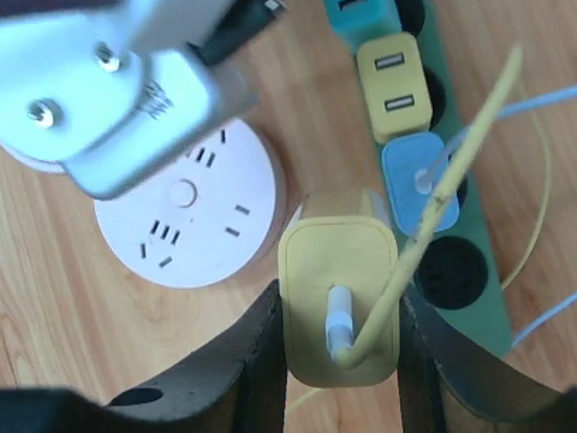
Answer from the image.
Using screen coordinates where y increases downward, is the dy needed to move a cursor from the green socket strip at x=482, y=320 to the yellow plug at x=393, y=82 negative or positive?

negative

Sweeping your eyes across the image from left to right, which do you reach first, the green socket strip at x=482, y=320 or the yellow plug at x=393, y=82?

the yellow plug

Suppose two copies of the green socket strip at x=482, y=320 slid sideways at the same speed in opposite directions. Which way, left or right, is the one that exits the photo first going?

right

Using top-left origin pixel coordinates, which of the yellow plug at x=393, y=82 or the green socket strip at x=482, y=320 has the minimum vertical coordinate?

the yellow plug

